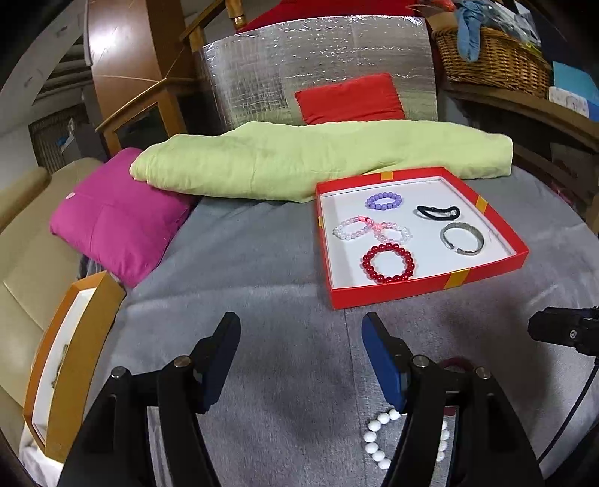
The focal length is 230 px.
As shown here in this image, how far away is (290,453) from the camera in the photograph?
5.20 inches

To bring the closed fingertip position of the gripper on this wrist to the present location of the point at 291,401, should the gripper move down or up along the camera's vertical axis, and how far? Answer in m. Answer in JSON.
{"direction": "down", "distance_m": 0.086}

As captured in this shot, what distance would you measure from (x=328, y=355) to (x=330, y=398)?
4.2 centimetres

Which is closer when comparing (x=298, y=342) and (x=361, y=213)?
(x=298, y=342)

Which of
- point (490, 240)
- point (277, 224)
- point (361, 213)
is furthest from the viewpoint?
point (277, 224)

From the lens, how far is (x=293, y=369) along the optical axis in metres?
0.190

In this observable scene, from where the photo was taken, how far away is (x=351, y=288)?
209 mm

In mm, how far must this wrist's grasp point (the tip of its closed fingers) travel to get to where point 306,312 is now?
111

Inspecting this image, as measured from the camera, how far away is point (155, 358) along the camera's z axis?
0.728 ft

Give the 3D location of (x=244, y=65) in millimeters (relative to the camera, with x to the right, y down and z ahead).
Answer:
(-228, -797, 688)

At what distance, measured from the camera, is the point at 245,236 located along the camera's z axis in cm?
37.4

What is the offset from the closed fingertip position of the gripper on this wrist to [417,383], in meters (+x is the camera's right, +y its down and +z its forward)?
(0.041, 0.009, -0.067)

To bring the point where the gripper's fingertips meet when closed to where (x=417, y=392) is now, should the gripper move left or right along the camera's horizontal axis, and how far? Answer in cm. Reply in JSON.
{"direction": "right", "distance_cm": 3.9}

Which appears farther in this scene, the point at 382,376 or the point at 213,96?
the point at 213,96

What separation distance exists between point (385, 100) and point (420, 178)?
56.2 cm

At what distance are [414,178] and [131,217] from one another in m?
0.572

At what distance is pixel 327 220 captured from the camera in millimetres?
357

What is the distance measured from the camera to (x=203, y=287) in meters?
0.300

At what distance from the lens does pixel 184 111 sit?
2.289 feet

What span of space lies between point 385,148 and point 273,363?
0.421 m

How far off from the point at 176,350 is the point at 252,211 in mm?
290

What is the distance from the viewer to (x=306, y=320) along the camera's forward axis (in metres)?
0.231

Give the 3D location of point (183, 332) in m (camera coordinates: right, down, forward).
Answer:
(-0.142, 0.092, 0.246)

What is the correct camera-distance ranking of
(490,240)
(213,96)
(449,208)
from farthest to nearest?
(213,96)
(449,208)
(490,240)

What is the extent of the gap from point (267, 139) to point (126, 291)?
0.457 metres

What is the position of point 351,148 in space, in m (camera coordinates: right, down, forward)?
(0.102, -0.213, 0.406)

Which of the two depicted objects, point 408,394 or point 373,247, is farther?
point 373,247
